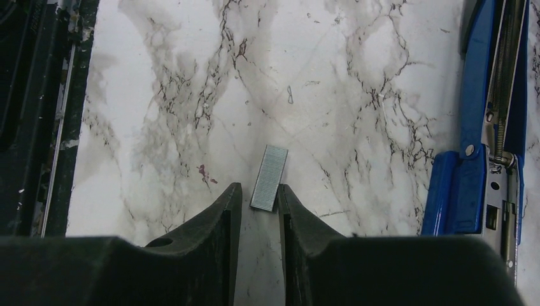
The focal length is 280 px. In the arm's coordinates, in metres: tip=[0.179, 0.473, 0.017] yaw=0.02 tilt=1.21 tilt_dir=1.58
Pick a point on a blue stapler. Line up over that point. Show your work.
Blue stapler: pixel (475, 196)
Spot straight below the gripper: (261, 191)
Offset right in the image ≈ 0.099 m
Offset up in the image ≈ -0.008 m
Image right, in the arm's axes = (cos(yaw), sin(yaw)) = (cos(0.02), sin(0.02)) = (1.000, 0.020)
Image up, in the arm's axes = (-sin(yaw), cos(yaw)) = (-0.020, 1.000)
Move = offset right × image right + offset up × image up = 0.099 × (1.000, 0.020) + (-0.008) × (-0.020, 1.000) = (0.099, -0.006) m
New position = tip + move = (0.179, 0.473) + (0.099, -0.006) = (0.278, 0.467) m
Distance to move = √(0.099² + (-0.006)²) = 0.099 m
Lined up already (within 0.02 m)? 0.099 ≥ 0.02, so no
